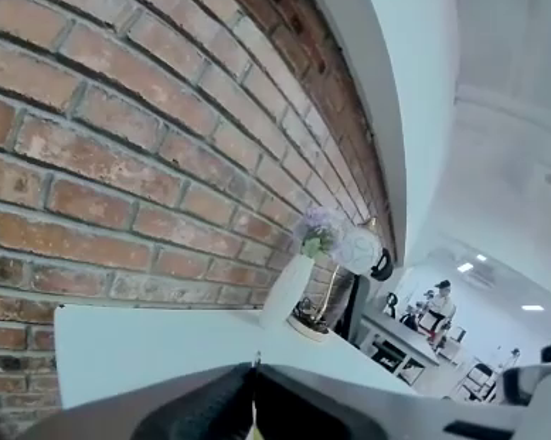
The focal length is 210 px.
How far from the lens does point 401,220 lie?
1309mm

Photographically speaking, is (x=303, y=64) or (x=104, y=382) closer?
(x=104, y=382)

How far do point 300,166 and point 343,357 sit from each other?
1.867ft

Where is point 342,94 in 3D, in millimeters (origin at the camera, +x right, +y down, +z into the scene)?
(185, -351, 561)

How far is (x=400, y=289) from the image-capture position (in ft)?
9.477

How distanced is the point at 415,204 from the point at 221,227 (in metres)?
1.385

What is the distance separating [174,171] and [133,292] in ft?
0.705

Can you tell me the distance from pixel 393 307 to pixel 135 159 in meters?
3.176

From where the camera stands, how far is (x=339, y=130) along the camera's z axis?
0.612 metres

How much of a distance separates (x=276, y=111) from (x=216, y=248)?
0.997 ft

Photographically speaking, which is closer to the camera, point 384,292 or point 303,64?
point 303,64

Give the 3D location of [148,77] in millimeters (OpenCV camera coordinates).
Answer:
(-161, -198, 237)

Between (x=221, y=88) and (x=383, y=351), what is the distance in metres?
1.764

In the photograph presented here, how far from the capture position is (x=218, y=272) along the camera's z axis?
1.452ft

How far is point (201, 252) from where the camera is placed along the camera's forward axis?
39.3 centimetres

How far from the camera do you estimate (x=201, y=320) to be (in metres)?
0.394

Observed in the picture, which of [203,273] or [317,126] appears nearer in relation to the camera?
[203,273]

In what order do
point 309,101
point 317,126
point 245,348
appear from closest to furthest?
point 245,348 < point 309,101 < point 317,126

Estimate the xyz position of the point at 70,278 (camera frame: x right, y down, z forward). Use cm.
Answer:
(-29.4, 7.2, 22.0)

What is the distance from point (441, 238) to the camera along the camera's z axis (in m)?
2.702

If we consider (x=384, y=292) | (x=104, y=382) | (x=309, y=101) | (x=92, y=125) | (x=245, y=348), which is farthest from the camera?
(x=384, y=292)

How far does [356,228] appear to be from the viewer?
59.3 centimetres

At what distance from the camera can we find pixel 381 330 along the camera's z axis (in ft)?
4.735
